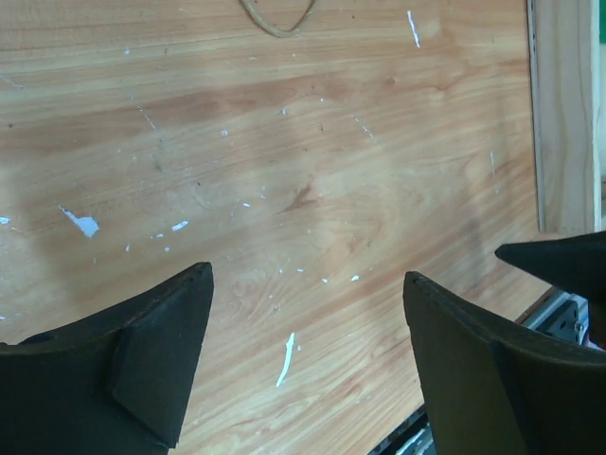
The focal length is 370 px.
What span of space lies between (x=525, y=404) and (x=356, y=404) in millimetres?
224

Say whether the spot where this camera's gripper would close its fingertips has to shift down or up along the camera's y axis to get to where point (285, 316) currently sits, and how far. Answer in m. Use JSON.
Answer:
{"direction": "down", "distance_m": 0.034}

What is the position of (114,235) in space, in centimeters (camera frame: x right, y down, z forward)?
(-9.1, 0.2, 17.1)

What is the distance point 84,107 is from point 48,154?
1.01 inches

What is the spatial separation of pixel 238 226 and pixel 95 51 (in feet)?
0.34

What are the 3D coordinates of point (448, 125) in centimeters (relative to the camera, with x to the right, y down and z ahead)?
(11.5, -8.7, 30.3)

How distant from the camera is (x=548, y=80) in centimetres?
35.8

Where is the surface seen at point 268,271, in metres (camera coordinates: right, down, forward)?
(-0.024, 0.024, 0.219)

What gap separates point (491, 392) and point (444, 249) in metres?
0.25

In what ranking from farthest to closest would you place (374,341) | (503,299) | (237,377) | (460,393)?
1. (503,299)
2. (374,341)
3. (237,377)
4. (460,393)

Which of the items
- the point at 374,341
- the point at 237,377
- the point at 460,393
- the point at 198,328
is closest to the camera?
the point at 460,393

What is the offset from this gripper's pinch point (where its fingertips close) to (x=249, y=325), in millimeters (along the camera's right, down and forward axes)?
(-34, 36, 65)

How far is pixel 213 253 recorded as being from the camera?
0.20 m

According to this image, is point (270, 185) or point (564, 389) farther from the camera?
point (270, 185)

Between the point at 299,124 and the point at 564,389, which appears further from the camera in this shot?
the point at 299,124

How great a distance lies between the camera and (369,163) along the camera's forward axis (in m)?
0.26

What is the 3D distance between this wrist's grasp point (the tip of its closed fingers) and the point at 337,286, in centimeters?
10.4

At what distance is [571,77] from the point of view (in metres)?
0.34

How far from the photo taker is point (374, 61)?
0.25 m

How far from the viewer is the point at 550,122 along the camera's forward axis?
367 mm

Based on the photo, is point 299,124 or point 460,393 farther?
point 299,124

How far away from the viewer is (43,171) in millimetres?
154

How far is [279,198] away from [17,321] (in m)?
0.14

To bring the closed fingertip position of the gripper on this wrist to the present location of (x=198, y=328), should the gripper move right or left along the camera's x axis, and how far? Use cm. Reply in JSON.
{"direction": "left", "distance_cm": 3.9}

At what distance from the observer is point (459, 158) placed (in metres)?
0.32

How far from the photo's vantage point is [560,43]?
0.34 m
